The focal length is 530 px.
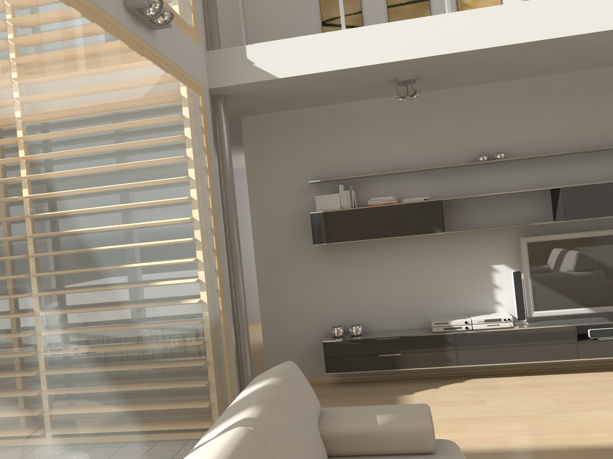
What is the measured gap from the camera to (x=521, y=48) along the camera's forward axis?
13.1 ft

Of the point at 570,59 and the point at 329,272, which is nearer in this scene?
the point at 570,59

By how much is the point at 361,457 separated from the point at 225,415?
0.75 meters

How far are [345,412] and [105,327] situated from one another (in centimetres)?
121

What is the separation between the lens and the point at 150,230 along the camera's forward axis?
2.97 m

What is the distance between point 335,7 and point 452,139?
1.72 meters

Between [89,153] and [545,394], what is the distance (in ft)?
12.5

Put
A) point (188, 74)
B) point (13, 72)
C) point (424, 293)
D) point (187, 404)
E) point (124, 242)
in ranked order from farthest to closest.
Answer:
point (424, 293) > point (188, 74) > point (187, 404) > point (124, 242) > point (13, 72)

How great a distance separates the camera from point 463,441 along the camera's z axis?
3.51 m

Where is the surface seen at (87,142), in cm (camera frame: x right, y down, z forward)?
(-100, -40, 243)

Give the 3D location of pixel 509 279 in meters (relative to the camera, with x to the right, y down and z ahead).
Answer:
(1.89, 0.47, 4.94)

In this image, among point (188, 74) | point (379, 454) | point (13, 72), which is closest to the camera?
point (13, 72)

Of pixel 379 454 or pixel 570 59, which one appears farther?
pixel 570 59

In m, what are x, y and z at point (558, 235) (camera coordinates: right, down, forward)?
(2.27, 0.05, 4.78)

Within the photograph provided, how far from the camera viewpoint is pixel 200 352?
11.6 ft

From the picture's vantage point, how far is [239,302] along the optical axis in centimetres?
442

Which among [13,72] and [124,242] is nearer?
[13,72]

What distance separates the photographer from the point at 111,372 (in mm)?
2431

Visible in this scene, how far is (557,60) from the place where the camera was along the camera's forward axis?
14.4 ft

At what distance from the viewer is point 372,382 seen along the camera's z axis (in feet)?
16.5

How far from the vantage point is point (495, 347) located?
15.4ft

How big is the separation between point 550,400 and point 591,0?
9.77 ft

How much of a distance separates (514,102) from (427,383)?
2718 mm
